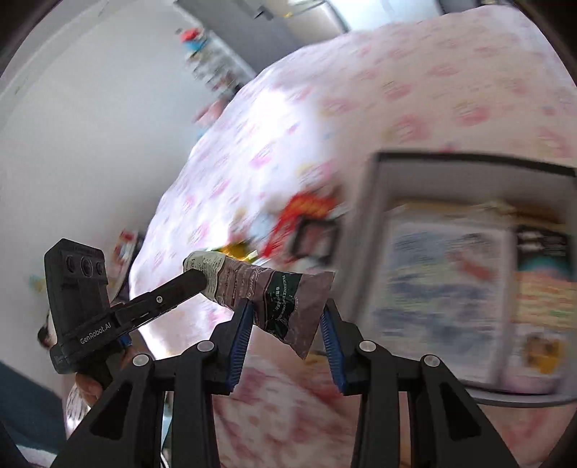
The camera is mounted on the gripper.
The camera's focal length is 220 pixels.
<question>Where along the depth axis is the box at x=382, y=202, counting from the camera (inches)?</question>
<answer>9.4</answer>
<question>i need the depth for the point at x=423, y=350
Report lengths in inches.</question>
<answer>6.7</answer>
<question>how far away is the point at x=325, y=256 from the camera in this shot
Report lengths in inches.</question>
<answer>12.8</answer>
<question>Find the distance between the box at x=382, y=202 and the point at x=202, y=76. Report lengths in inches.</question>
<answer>103.4</answer>
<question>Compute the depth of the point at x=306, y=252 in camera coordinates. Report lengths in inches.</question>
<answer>13.7</answer>
